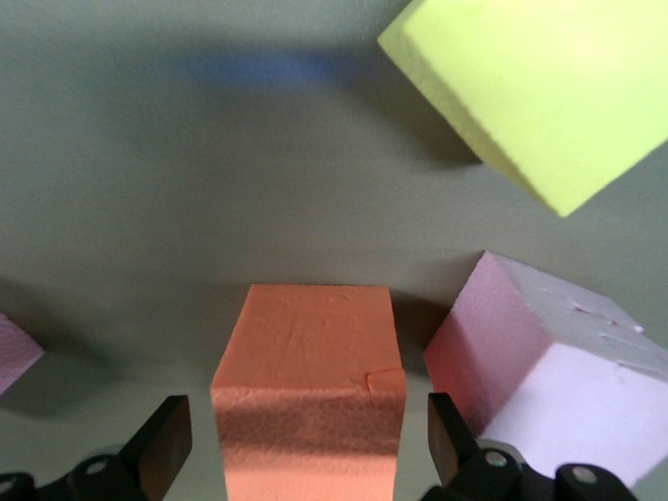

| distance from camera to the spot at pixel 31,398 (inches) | 8.1 |
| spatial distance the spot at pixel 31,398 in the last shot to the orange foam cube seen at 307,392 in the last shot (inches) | 6.8 |
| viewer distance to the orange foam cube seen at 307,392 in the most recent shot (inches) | 4.7 |
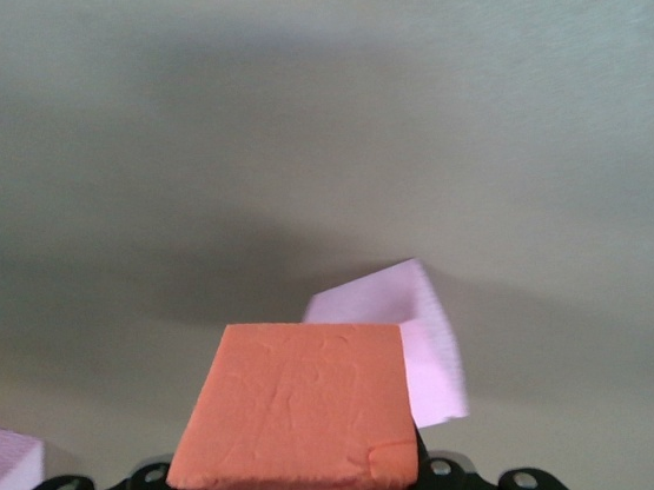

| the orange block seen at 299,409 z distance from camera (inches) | 4.7 |
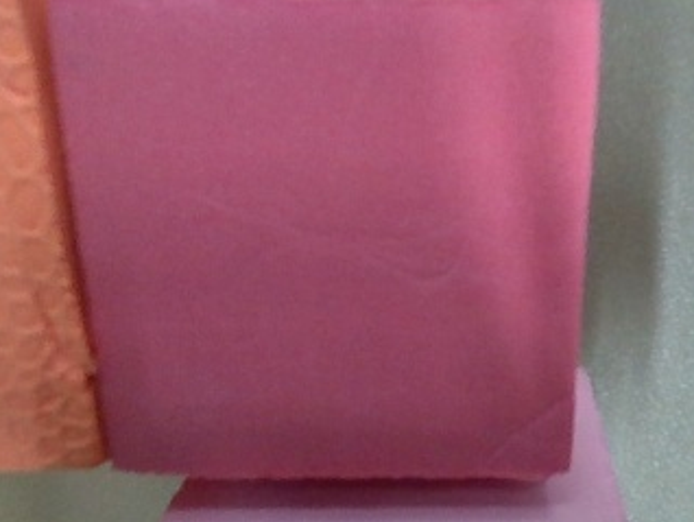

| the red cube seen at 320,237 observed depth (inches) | 3.9 |
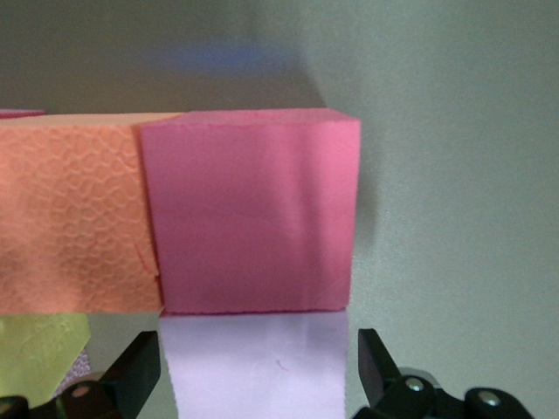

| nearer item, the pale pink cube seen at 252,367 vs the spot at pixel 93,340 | pale pink cube seen at 252,367 |
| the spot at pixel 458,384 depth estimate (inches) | 7.8 |
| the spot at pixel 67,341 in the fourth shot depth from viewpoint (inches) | 6.3 |
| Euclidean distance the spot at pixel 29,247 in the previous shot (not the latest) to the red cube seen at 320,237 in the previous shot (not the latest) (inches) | 1.3 |
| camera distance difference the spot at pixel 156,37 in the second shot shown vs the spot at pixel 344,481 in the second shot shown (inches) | 4.7 |
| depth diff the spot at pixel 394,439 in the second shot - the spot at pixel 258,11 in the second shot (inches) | -3.9 |
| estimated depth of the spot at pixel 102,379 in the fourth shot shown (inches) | 4.5 |
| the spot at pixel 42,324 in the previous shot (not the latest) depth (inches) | 4.1 |
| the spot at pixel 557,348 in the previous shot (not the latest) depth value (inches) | 3.9 |
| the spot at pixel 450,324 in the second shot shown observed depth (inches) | 10.2 |
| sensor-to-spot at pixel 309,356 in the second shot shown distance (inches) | 5.4 |
